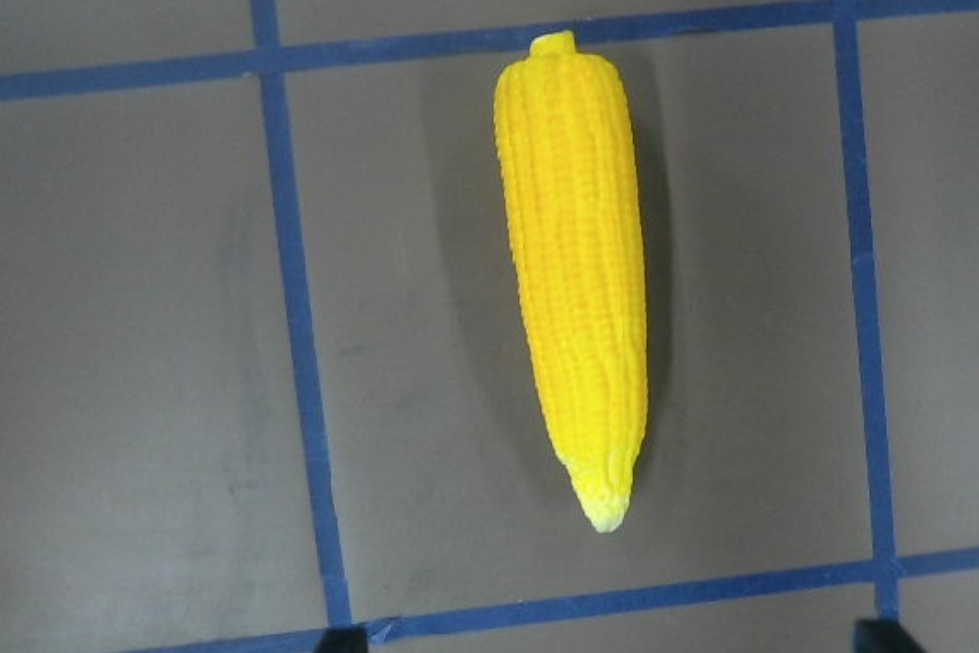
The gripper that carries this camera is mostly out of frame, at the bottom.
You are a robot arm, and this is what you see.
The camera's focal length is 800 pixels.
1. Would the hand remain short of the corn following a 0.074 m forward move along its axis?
yes
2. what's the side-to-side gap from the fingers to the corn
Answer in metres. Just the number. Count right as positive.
-0.002
